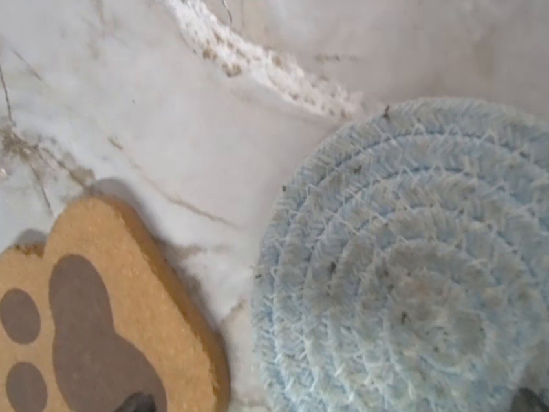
> Need to know the nearer one: the surface at (348,101) or the surface at (2,386). Answer in JSON.
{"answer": "surface at (348,101)"}
> Need to know the nearer one: the surface at (231,217) or the surface at (343,39). Answer in JSON.
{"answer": "surface at (343,39)"}
> How far into the scene is the surface at (286,383), counting from the camera in cm? Answer in JSON.
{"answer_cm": 12.8}
> What is the depth value of the surface at (299,59) in cm? Answer in JSON.
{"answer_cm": 12.2}
> Please tell me the depth of the surface at (303,237) as seen from the camera. (Unit: cm) Answer in JSON.
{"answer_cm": 12.1}
